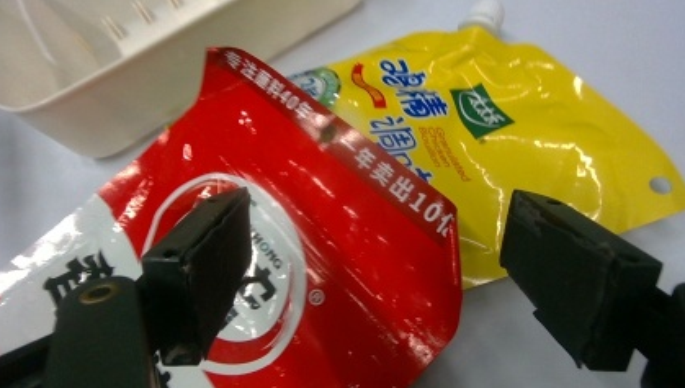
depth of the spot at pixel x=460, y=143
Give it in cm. About 16.1 centimeters
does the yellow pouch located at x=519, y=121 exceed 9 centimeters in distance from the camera Yes
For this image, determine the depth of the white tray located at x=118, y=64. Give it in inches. About 6.6 inches
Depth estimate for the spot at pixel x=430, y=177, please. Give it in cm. About 15.0 centimeters
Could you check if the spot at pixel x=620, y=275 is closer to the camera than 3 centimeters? No
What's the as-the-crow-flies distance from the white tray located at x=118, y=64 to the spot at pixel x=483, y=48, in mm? About 182 millimeters
